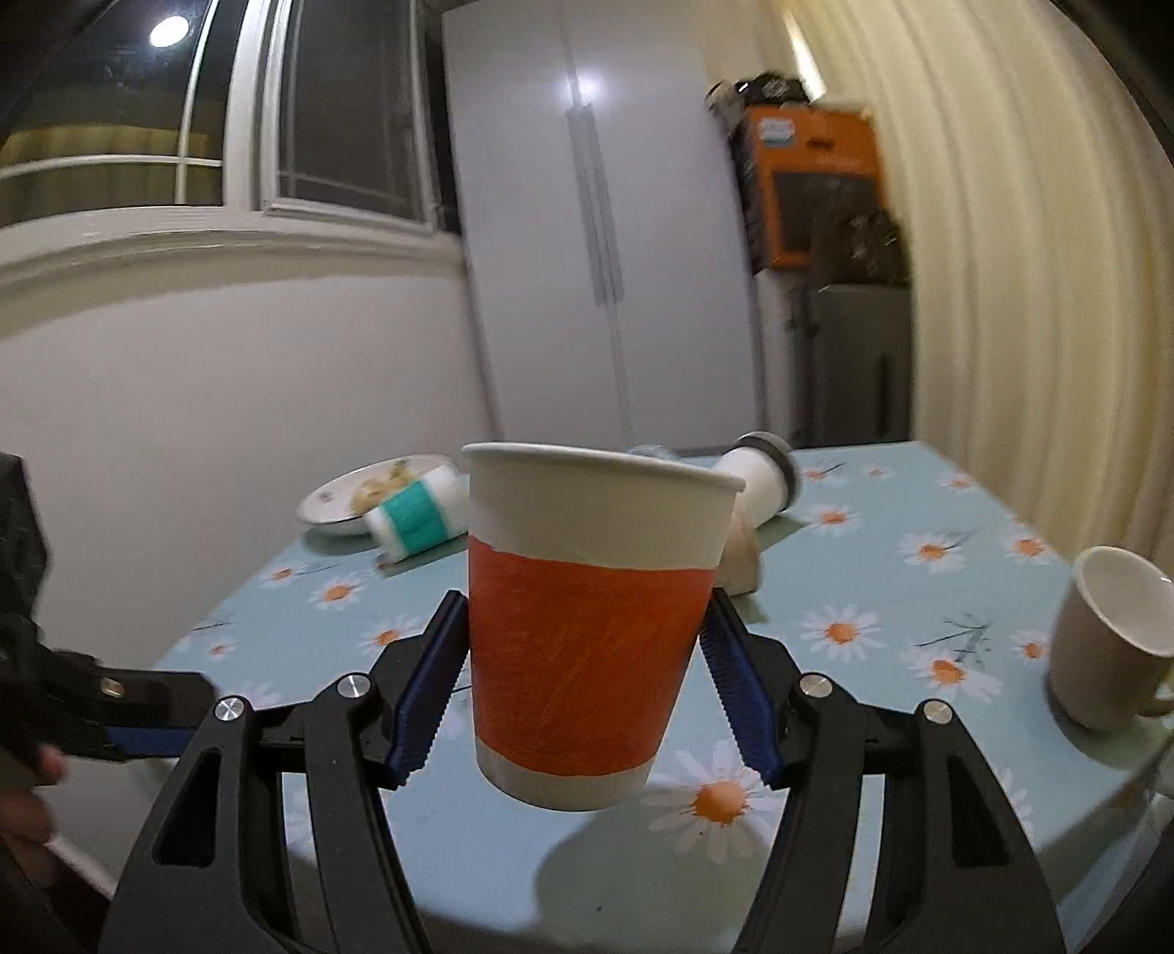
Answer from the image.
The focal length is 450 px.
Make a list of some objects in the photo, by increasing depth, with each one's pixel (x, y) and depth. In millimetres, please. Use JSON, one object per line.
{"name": "teal and white cup", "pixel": [433, 510], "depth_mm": 394}
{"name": "white plate", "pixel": [328, 509], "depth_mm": 527}
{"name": "gray refrigerator", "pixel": [852, 345], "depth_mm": 969}
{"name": "white cabinet", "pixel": [604, 239], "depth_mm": 1428}

